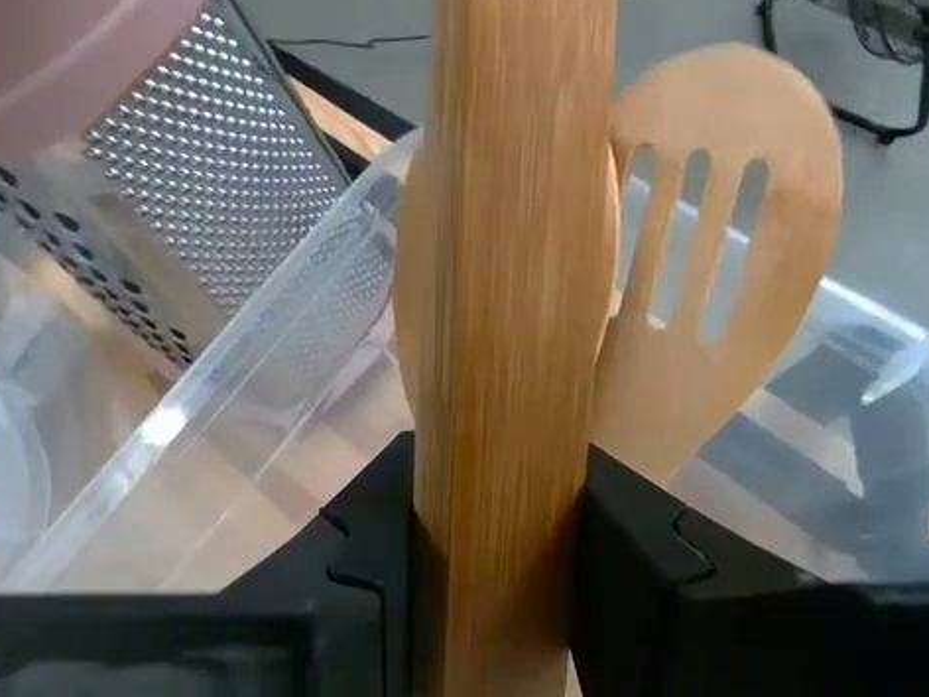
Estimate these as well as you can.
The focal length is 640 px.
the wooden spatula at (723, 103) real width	4.2 cm
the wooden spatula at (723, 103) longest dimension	9.1 cm
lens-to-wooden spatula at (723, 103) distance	14.2 cm
